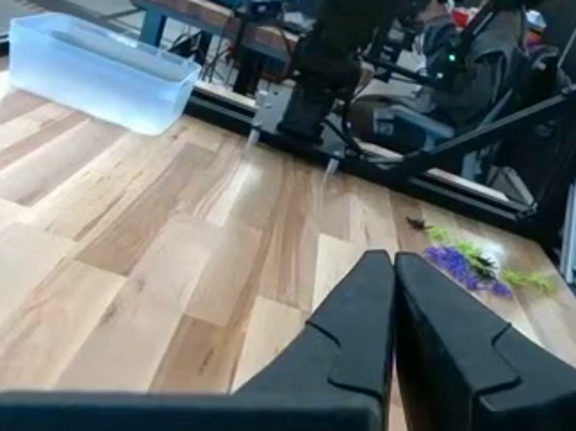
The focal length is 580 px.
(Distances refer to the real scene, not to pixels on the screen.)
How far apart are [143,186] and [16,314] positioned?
0.689 ft

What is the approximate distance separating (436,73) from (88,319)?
1718 mm

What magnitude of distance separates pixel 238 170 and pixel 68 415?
61.3cm

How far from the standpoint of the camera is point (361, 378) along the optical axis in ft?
0.20

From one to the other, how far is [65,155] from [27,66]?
15.6 centimetres

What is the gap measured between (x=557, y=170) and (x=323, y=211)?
1.138 feet

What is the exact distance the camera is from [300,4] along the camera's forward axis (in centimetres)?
57.7

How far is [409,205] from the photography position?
2.410 feet

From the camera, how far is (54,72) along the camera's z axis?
62.9cm

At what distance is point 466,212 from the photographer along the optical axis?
2.532 feet

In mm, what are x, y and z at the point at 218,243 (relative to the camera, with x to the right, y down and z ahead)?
(-57, 22, 494)

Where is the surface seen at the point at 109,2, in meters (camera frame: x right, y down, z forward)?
(-1.530, -1.847, 5.045)

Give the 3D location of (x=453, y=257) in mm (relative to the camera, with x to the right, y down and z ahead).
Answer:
(183, 46, 626)

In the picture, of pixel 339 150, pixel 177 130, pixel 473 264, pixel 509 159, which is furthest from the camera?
pixel 509 159

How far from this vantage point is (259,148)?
28.72 inches

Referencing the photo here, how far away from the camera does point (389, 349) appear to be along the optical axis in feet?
0.23

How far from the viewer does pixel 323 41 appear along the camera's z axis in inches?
27.22

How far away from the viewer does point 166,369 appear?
345 millimetres

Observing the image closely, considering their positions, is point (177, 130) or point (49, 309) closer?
point (49, 309)

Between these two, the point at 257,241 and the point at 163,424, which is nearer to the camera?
the point at 163,424

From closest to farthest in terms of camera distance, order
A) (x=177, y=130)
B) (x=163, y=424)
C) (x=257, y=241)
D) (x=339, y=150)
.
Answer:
1. (x=163, y=424)
2. (x=257, y=241)
3. (x=177, y=130)
4. (x=339, y=150)

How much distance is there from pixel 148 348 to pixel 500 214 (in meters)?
0.56

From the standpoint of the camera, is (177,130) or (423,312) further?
(177,130)
